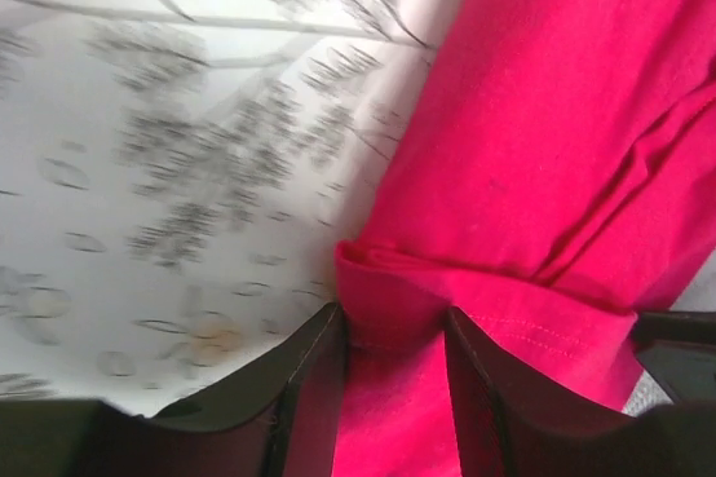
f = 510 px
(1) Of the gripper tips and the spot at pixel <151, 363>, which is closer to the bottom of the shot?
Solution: The spot at pixel <151, 363>.
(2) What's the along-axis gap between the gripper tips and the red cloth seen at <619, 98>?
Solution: Approx. 5.7 centimetres.
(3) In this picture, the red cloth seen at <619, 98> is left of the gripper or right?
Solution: right
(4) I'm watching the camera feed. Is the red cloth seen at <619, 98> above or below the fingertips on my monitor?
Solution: Above.
